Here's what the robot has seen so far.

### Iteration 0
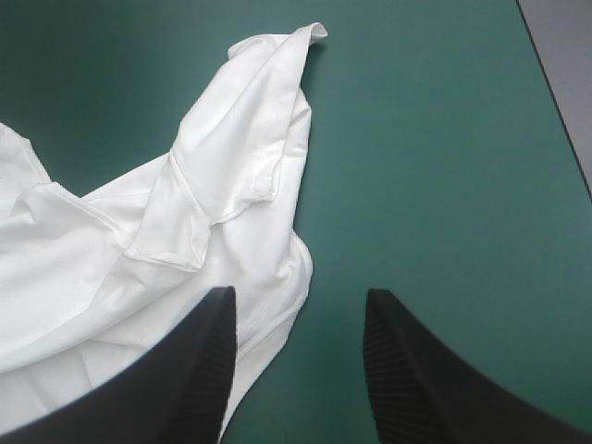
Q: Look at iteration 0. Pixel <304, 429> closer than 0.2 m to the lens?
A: No.

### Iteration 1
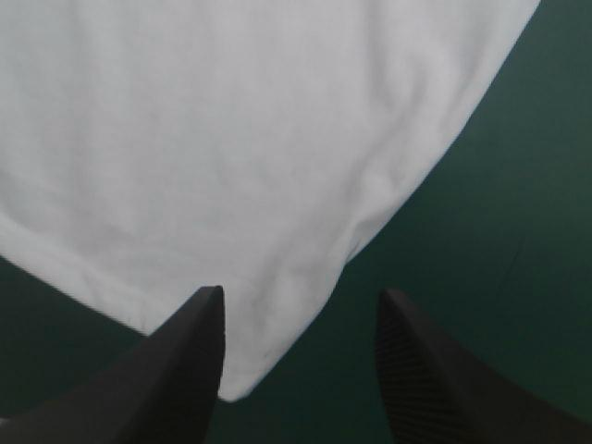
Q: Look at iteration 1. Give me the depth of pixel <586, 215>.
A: 0.21 m.
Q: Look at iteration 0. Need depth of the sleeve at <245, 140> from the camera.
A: 0.38 m.
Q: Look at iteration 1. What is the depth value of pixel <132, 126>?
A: 0.23 m.
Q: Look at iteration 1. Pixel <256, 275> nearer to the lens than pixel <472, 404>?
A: No.
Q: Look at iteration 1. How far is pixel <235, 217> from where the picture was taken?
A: 0.23 m.
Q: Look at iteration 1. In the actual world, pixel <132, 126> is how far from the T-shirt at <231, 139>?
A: 0.05 m.
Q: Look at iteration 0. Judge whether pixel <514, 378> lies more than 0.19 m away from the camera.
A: Yes.
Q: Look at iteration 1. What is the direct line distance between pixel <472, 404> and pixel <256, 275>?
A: 0.17 m.
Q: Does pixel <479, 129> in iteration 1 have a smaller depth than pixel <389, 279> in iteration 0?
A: Yes.
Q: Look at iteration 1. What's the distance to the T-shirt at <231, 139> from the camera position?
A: 0.22 m.
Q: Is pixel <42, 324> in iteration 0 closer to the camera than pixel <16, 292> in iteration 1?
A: No.
